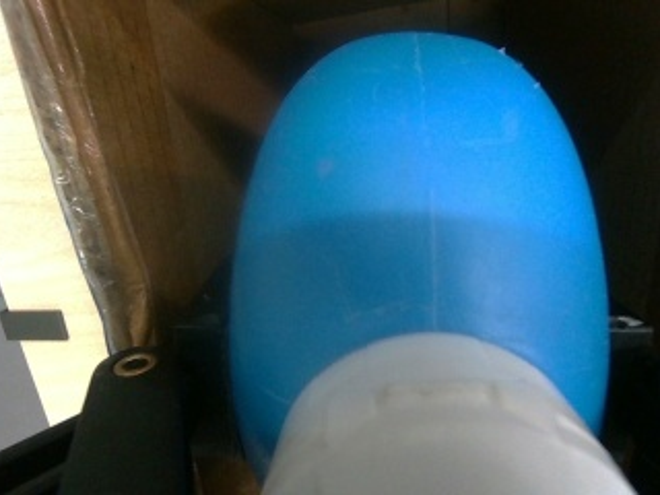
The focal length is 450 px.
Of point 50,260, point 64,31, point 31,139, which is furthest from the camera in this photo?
point 50,260

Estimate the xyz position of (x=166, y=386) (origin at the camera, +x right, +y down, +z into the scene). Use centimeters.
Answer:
(-2.4, 2.1, 6.6)

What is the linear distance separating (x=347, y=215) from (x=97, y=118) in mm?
39

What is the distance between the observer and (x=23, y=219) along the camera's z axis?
275 millimetres

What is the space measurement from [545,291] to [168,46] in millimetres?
82

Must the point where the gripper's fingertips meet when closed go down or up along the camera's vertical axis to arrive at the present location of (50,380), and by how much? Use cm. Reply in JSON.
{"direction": "down", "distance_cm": 8.5}

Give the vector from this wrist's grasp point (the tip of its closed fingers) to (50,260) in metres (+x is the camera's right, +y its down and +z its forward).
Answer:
(-0.186, 0.001, 0.168)

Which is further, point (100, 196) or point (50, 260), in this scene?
point (50, 260)

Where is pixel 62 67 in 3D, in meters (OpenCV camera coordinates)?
(-0.035, -0.024, 0.060)

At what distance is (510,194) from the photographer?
6.8cm

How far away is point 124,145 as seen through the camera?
74 millimetres

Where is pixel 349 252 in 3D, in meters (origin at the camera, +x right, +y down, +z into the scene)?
(0.003, 0.001, 0.068)

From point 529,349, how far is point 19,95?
0.291 metres

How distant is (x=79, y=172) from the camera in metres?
0.064

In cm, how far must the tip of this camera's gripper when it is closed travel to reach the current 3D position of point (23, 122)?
24.6

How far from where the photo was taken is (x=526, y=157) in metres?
0.071

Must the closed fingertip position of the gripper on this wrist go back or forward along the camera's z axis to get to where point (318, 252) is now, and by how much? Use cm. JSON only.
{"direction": "back", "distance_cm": 4.4}

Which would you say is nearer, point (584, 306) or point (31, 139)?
point (584, 306)

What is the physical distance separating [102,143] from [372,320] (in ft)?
0.158

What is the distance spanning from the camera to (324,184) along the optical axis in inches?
2.77

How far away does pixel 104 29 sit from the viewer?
0.068 meters

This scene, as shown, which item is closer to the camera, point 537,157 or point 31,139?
point 537,157

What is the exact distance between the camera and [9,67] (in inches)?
9.73

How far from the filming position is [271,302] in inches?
2.80

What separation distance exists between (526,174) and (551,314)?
22 millimetres

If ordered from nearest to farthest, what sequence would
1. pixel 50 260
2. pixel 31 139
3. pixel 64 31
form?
pixel 64 31 < pixel 31 139 < pixel 50 260
